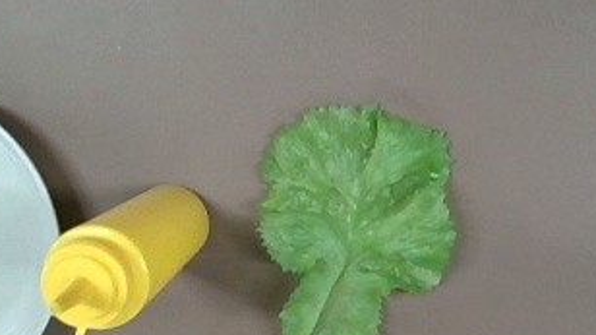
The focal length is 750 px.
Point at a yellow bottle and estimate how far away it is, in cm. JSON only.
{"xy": [107, 266], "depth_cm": 31.7}
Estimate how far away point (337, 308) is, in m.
0.449
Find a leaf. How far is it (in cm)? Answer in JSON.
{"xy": [357, 221], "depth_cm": 43.8}
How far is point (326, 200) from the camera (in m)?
0.438
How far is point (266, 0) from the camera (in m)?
0.431
